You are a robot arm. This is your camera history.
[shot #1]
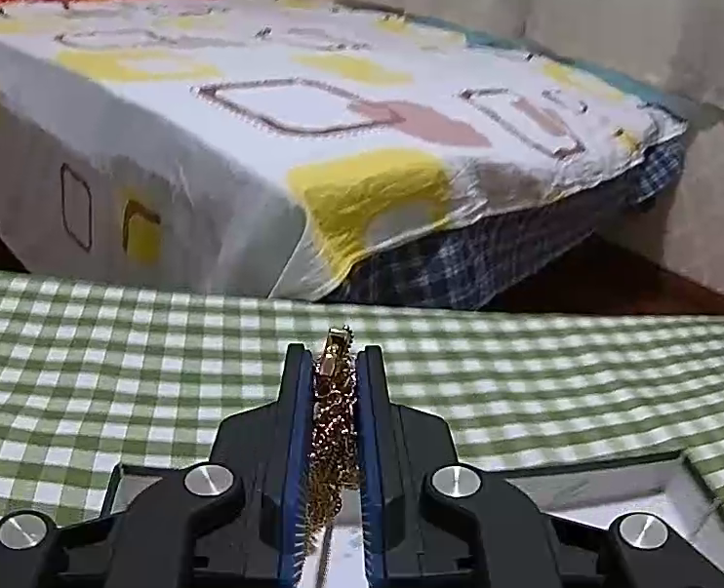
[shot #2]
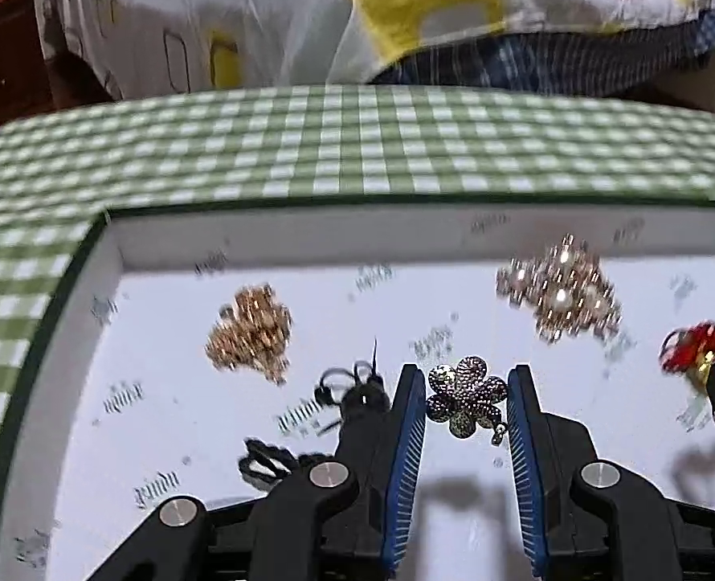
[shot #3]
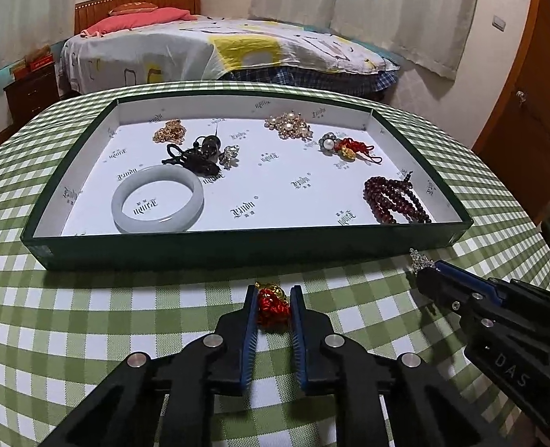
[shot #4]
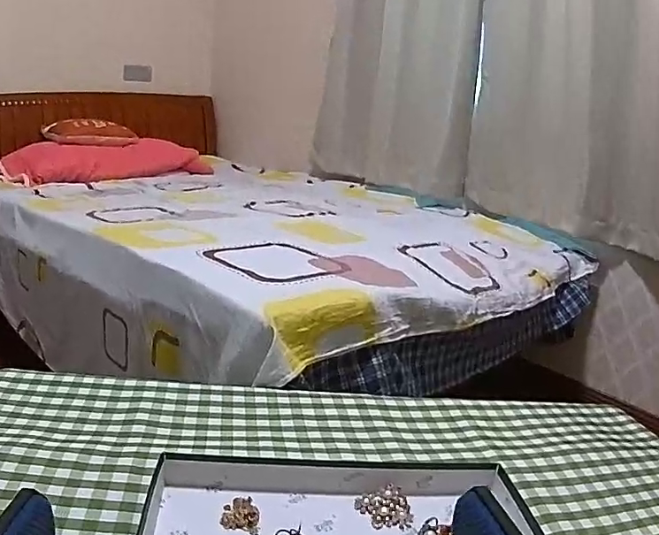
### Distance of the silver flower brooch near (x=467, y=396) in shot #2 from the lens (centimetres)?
12.4cm from the camera.

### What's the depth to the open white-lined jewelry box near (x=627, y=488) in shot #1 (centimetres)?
About 33.8cm from the camera.

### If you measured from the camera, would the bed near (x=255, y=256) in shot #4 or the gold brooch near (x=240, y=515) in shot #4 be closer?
Pretty sure it's the gold brooch.

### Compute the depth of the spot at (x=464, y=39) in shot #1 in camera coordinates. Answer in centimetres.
Depth: 179.5cm.

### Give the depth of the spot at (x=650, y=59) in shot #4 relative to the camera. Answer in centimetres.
It's about 149.5cm away.

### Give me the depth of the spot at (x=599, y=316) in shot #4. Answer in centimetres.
Roughly 179.1cm.

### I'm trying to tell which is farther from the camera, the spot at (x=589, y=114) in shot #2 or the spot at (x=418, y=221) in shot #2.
That would be the spot at (x=589, y=114) in shot #2.

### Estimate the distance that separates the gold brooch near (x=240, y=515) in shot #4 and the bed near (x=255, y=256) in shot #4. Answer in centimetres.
Somewhere around 64.7cm.

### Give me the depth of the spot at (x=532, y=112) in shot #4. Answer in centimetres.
181.4cm or so.

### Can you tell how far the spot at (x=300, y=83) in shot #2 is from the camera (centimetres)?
I'd say 45.7cm.

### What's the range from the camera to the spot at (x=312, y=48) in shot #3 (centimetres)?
Depth: 71.9cm.

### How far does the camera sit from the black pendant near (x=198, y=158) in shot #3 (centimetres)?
About 18.7cm.

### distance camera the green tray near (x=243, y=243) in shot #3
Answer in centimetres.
Somewhere near 12.3cm.

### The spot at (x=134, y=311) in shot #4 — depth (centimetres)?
Around 93.9cm.

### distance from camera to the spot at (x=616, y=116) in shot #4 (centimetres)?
About 162.3cm from the camera.

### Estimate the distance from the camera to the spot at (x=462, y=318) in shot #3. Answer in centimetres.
Roughly 9.0cm from the viewpoint.

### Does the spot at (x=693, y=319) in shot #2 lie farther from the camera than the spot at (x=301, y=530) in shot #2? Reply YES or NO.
YES

